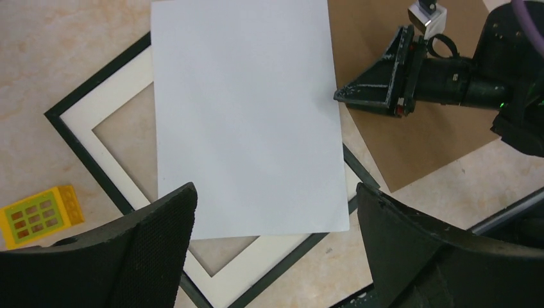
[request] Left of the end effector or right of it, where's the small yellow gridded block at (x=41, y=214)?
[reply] Left
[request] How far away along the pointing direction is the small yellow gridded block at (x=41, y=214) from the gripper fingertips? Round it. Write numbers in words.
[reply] Eleven centimetres
